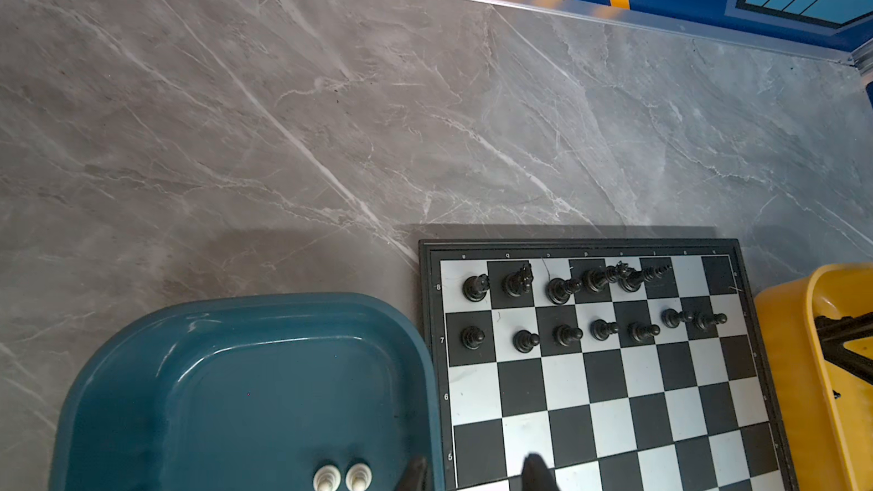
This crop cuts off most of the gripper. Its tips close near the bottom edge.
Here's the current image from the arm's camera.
### How far forward along the tool axis does the board at [650, 424] sit relative to the gripper's fingertips?
a) 0.147 meters b) 0.093 meters
a

### Check whether the tiny glossy white pawn at [358, 476] sits less than 0.1 meters away from the jaw tips.
a) No b) Yes
a

### what's the side-to-side gap from the fingers to the board at [650, 424]
a) left: 0.140 meters b) right: 0.140 meters
b

### In the left-right direction, how far is the dark blue plastic tray at [233, 391] from the fingers?
a) left: 0.149 meters b) right: 0.149 meters
a

### Let me know the depth of the dark blue plastic tray at [233, 391].
a) 0.232 meters b) 0.125 meters
a

